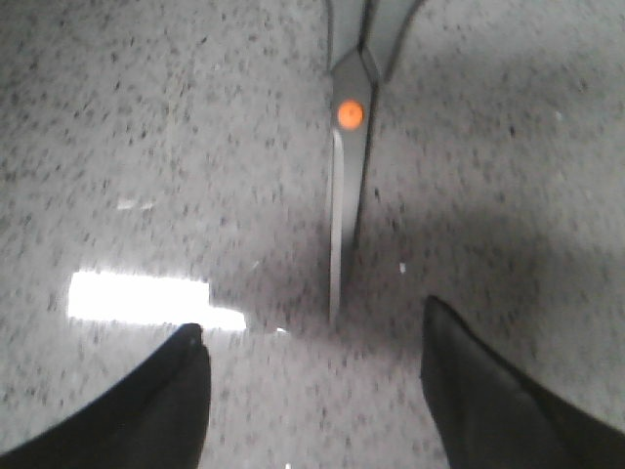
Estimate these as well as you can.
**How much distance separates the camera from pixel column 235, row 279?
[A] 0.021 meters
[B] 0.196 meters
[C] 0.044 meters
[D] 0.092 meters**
B

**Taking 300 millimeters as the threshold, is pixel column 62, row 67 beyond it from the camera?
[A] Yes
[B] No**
B

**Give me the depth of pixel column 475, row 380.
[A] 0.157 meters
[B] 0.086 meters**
B

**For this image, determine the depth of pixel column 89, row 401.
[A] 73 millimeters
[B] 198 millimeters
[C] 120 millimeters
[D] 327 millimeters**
B

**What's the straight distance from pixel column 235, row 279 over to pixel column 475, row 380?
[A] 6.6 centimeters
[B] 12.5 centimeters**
B

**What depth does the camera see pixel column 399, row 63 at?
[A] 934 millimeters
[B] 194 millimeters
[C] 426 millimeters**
B

